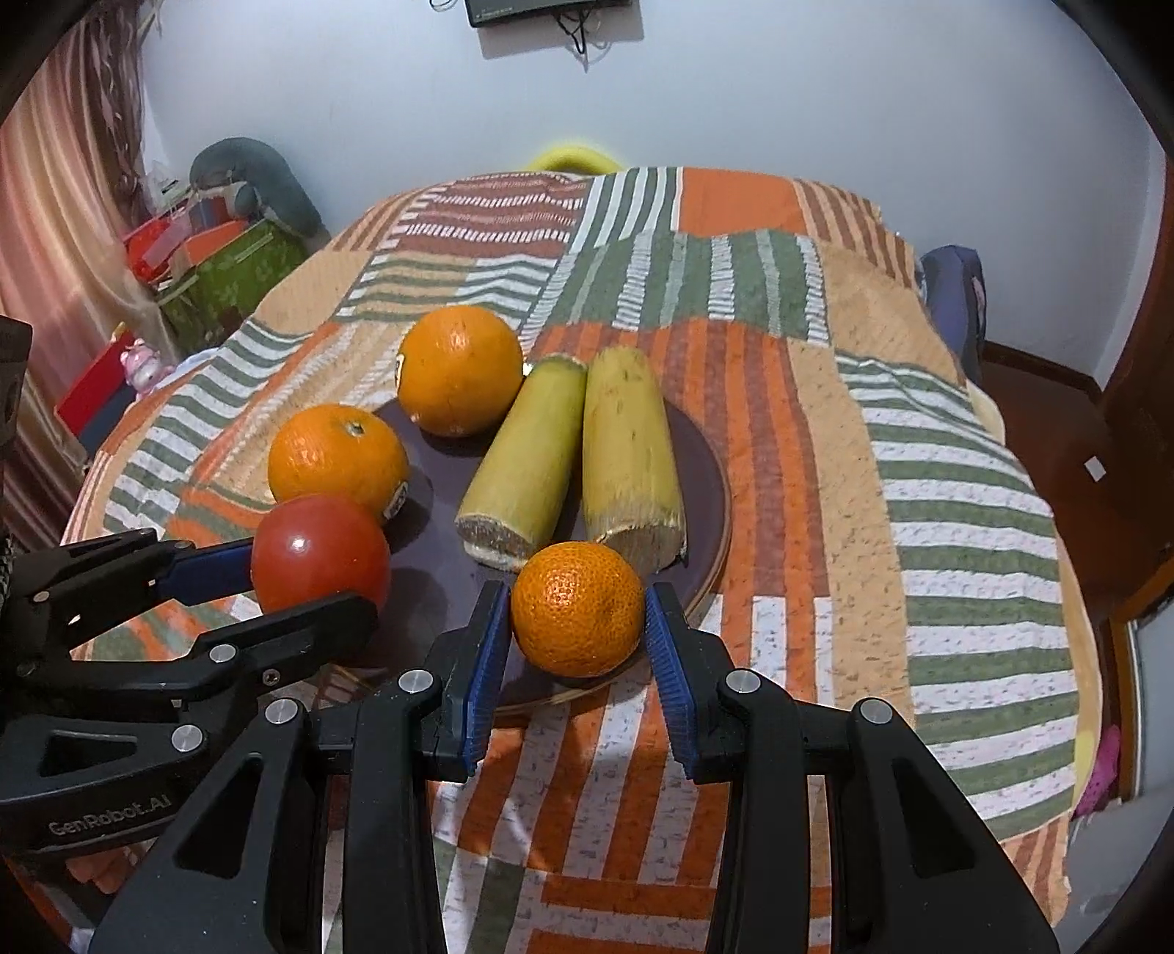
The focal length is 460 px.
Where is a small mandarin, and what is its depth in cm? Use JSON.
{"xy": [577, 607], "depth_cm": 10.7}
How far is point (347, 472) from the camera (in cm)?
16.0
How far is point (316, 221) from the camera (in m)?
1.17
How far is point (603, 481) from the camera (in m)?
0.16
